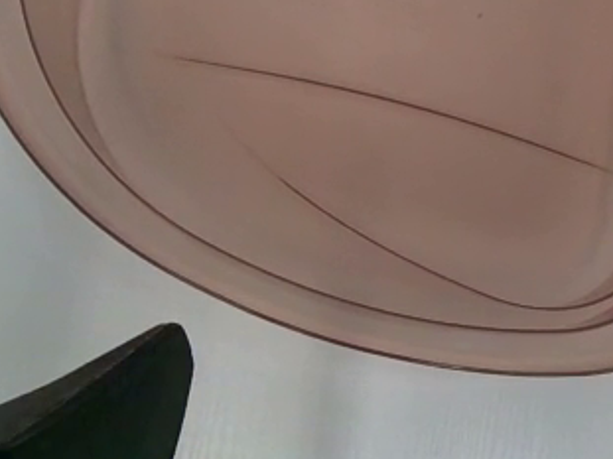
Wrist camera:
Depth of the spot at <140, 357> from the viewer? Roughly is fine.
~5 inches

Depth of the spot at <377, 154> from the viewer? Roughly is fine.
~16 inches

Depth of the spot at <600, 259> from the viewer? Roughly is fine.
~14 inches

